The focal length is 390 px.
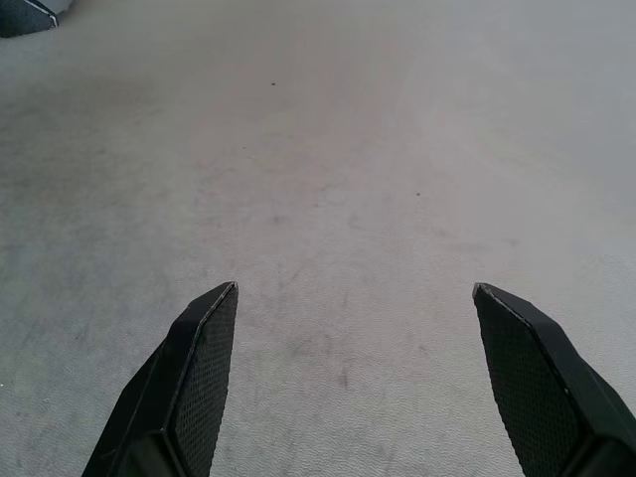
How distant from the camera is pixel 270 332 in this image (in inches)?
6.85

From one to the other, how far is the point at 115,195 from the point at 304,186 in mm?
107

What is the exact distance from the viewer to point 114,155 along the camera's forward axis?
0.240 m

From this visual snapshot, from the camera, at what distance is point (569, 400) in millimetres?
66

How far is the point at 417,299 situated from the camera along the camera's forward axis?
7.31 inches

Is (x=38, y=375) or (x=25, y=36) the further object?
(x=25, y=36)

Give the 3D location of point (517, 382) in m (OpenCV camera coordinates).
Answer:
(0.043, 0.031, 0.082)

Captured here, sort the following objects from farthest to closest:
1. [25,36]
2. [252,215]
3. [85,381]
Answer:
[25,36] → [252,215] → [85,381]

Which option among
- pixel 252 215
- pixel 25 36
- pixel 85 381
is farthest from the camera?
pixel 25 36

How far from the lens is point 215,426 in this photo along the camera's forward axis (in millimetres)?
83

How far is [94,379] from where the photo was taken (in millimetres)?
160

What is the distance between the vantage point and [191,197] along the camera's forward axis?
22.1 centimetres

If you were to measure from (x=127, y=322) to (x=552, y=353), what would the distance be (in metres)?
0.163

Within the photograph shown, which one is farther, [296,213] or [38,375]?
[296,213]

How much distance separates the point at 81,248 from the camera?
19.6 centimetres

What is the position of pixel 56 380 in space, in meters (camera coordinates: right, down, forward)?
(-0.107, 0.059, 0.159)

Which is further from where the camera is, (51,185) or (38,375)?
(51,185)

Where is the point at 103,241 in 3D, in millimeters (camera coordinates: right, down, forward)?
(-108, 3, 200)

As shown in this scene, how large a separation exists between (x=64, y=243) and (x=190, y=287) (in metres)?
0.072

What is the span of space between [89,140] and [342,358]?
208mm

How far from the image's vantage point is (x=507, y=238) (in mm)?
208

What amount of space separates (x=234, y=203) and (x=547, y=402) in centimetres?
17.8

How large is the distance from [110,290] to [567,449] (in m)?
0.182
